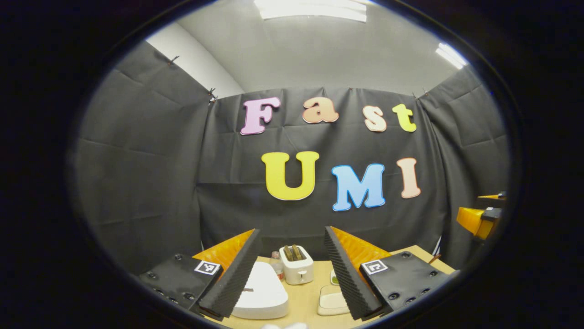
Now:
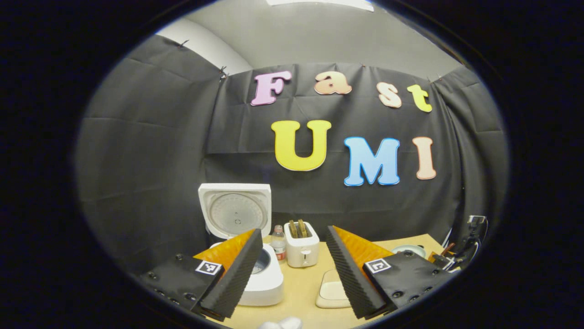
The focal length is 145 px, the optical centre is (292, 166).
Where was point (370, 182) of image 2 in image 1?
[357, 206]
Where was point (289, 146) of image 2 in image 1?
[280, 178]
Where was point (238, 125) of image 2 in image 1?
[229, 154]
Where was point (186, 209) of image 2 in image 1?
[183, 236]
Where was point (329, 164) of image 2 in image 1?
[317, 192]
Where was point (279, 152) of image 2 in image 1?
[270, 183]
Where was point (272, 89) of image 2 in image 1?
[261, 118]
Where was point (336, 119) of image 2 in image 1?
[323, 149]
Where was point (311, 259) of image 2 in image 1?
[308, 277]
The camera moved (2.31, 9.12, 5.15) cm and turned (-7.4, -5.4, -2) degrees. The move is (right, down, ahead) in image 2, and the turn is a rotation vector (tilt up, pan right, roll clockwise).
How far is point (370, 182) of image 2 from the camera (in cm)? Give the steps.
Match in image 1: (357, 206)
Lens distortion: too large to triangulate
Estimated depth ≈ 75.8 cm
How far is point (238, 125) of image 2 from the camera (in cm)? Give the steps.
Match in image 1: (229, 154)
Lens distortion: too large to triangulate
Estimated depth ≈ 96.0 cm
